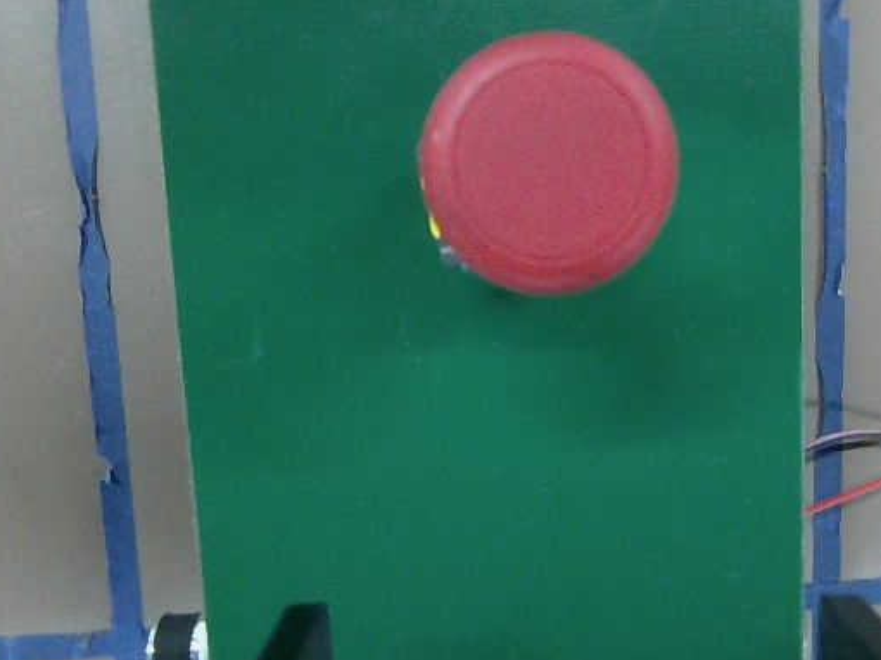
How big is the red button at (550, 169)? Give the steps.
True size ≈ 4.9 cm
Edge pixels: (535, 33), (564, 292)
Apparent size = √((564 − 535)² + (292 − 33)²) = 261 px
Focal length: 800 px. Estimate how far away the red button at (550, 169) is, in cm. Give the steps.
Depth = focal length × true size / apparent size = 800 × 4.9 / 261 = 15.0 cm
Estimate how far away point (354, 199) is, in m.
0.185
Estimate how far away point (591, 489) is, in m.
0.199
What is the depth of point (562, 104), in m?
0.148
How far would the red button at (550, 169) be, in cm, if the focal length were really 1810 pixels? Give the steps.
Depth = focal length × true size / apparent size = 1810 × 4.9 / 261 = 34.0 cm
